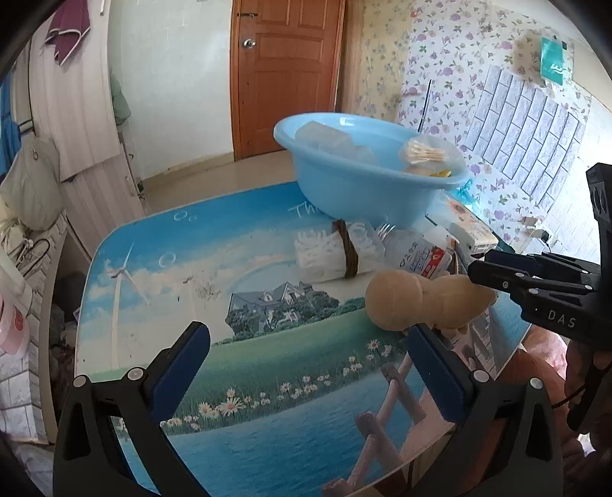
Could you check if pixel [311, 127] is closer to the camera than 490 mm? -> Yes.
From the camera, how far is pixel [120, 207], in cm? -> Roughly 75.9 cm.
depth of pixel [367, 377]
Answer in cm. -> Roughly 15.1 cm.
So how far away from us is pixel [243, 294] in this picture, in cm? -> Roughly 19.8 cm.
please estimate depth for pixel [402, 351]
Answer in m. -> Roughly 0.166 m.
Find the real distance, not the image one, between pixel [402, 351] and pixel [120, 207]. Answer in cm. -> Roughly 109.7 cm.
